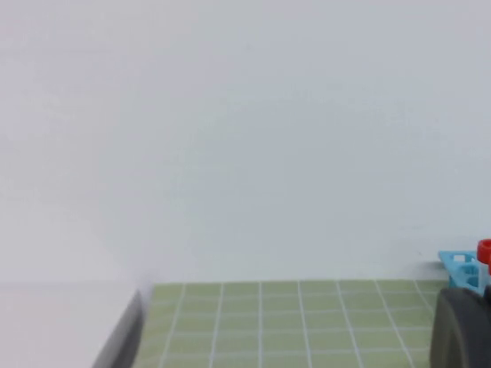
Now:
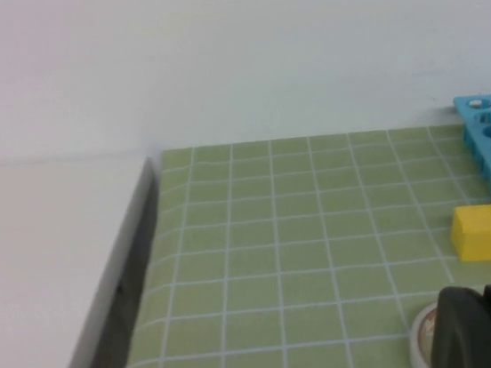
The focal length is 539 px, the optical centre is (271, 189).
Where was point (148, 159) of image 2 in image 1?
[138, 291]
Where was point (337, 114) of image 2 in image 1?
[327, 259]
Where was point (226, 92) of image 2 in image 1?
[223, 229]
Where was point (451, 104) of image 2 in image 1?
[436, 258]
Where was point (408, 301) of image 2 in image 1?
out of view
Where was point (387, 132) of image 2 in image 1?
[375, 282]
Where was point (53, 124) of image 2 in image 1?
[52, 249]
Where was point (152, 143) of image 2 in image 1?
[144, 276]
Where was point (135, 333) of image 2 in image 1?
out of view
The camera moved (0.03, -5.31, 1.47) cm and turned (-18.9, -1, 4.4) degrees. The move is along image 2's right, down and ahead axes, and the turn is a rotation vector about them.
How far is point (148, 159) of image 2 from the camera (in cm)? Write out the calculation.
Match in image 1: (138, 291)
Lens distortion: small
With the camera's turn undone = (138, 291) rotated by (18.9, 1, -4.4) degrees = (151, 121)
Disparity in y = 121 - 159 = -38 px
Pixels from centre = 121 - 189 = -68 px
Depth = (focal length · move down - pixels from centre · move ahead) / disparity = (539 · (-5.31) - (-68) · 1.47) / (-38) = (-2862.09 - (-99.96)) / (-38) = -2762.13 / (-38) = 72.7 cm
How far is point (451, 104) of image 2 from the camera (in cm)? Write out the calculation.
Match in image 1: (436, 258)
Lens distortion: small
With the camera's turn undone = (436, 258) rotated by (18.9, 1, -4.4) degrees = (447, 65)
Disparity in y = 65 - 104 = -39 px
Pixels from centre = 65 - 189 = -124 px
Depth = (focal length · move down - pixels from centre · move ahead) / disparity = (539 · (-5.31) - (-124) · 1.47) / (-39) = (-2862.09 - (-182.28)) / (-39) = -2679.81 / (-39) = 68.7 cm
